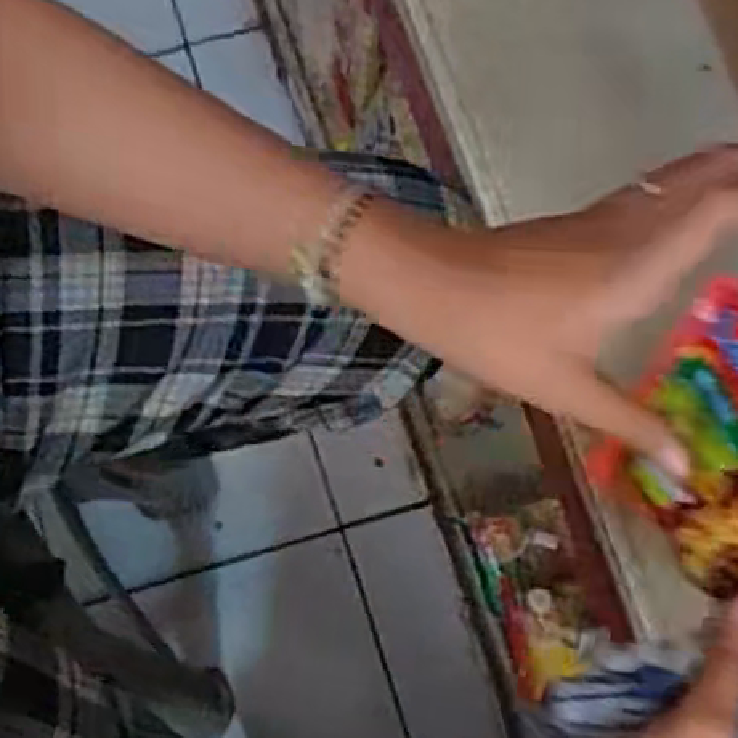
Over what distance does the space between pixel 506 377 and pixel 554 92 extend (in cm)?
40.0

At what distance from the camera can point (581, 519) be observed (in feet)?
3.202

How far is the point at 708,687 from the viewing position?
0.386m

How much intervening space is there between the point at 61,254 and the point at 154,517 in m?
0.546

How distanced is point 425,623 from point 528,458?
0.330 meters

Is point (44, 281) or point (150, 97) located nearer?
point (150, 97)

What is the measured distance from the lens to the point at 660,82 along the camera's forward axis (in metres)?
0.730

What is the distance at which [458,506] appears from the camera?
1.035m

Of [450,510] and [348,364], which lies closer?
[348,364]

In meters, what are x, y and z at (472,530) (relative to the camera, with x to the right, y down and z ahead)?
(0.101, 0.158, 1.000)

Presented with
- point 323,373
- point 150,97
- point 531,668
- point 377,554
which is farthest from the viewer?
point 377,554

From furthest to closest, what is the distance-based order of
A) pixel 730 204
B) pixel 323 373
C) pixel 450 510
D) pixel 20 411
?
pixel 450 510 → pixel 323 373 → pixel 20 411 → pixel 730 204

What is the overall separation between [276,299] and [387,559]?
787mm

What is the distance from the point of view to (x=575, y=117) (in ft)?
2.458

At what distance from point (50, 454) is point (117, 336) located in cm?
7.8

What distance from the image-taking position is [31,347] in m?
0.534

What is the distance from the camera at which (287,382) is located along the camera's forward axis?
2.042 ft

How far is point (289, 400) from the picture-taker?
640mm

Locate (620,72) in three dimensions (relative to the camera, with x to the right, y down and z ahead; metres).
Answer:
(0.169, -0.197, 0.737)

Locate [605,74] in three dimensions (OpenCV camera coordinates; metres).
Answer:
(0.160, -0.197, 0.741)

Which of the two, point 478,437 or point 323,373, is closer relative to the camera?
point 323,373

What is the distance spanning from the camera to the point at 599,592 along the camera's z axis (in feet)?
3.051

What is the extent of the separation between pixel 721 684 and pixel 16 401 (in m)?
0.363
